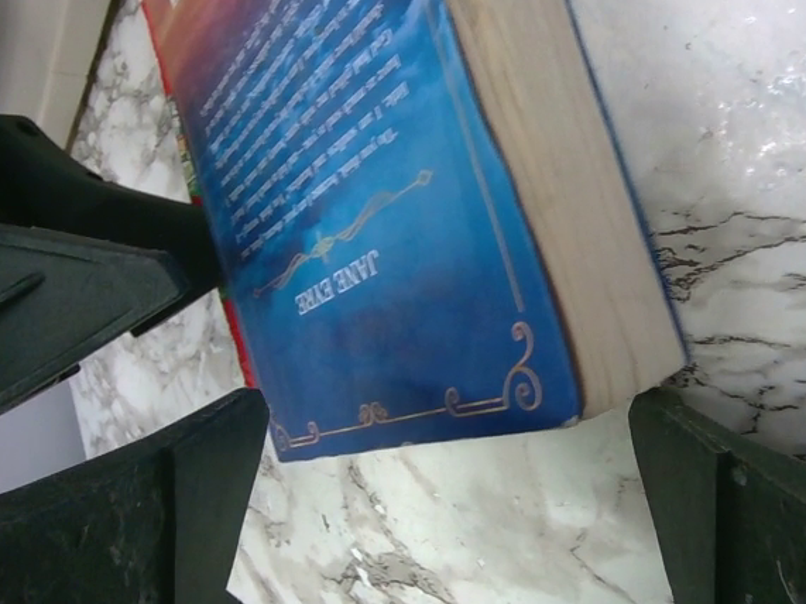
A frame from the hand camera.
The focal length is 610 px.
Query: From the wrist camera view, how far is the dark-spined book at column 445, row 287 from the fingertips? A rough figure will do. Reply in plain English.
Result: The dark-spined book at column 445, row 287 lies roughly 34 mm from the fingertips.
